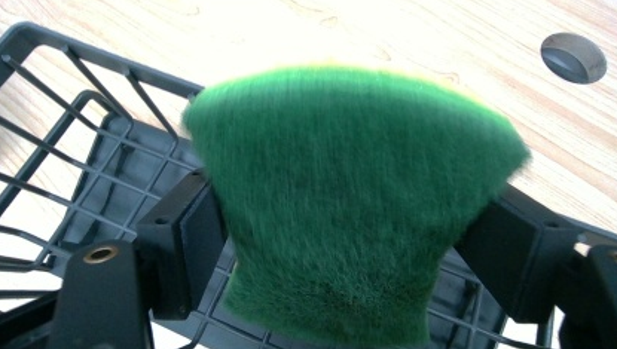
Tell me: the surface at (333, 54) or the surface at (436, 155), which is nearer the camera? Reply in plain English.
In the depth comparison of the surface at (333, 54) and the surface at (436, 155), the closer one is the surface at (436, 155).
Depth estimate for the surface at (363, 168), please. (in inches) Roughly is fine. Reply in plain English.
Looking through the camera, the surface at (363, 168) is about 3 inches away.
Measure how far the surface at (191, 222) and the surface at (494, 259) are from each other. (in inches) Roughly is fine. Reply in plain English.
As the crow flies, the surface at (191, 222) to the surface at (494, 259) is 3 inches.
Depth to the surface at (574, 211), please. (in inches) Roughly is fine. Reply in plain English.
From where the picture was taken, the surface at (574, 211) is about 8 inches away.
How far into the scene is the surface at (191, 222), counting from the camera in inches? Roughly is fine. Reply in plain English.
In this image, the depth of the surface at (191, 222) is roughly 3 inches.
